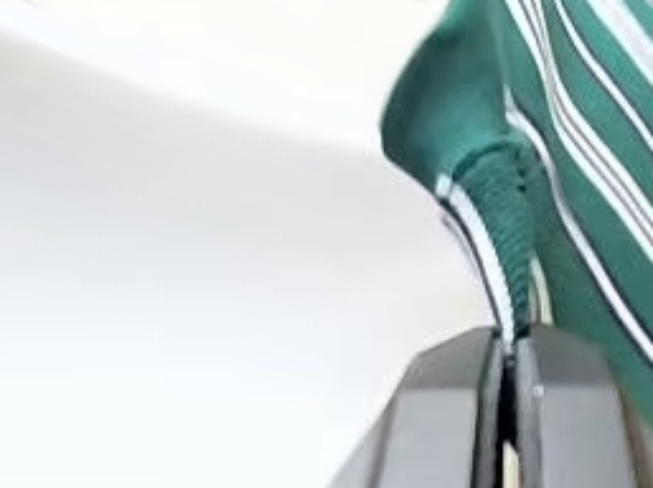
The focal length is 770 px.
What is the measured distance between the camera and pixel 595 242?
14.7cm

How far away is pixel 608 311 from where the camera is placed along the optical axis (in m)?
0.13

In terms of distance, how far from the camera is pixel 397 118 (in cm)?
13.8

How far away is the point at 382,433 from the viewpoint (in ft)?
0.25

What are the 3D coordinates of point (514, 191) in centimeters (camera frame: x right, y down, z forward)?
(3.0, -0.8, 11.9)

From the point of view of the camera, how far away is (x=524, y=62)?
16.6 cm

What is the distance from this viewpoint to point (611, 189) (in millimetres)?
165

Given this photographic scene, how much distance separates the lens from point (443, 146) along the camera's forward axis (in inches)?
5.04

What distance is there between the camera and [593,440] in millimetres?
69

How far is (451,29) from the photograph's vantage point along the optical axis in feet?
0.45

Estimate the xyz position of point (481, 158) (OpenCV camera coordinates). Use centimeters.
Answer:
(2.5, -1.4, 12.3)
